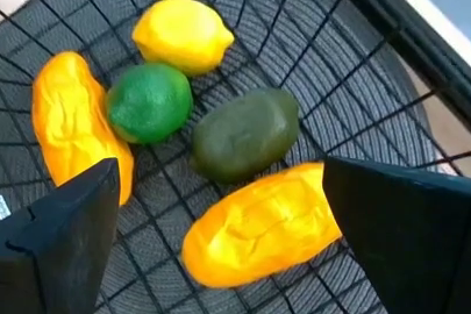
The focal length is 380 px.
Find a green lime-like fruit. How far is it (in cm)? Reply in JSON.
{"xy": [149, 97], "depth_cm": 24.1}
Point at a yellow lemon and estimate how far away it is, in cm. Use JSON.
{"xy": [183, 37], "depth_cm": 24.8}
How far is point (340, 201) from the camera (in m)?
0.10
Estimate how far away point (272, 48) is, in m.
0.29
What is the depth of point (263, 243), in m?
0.20
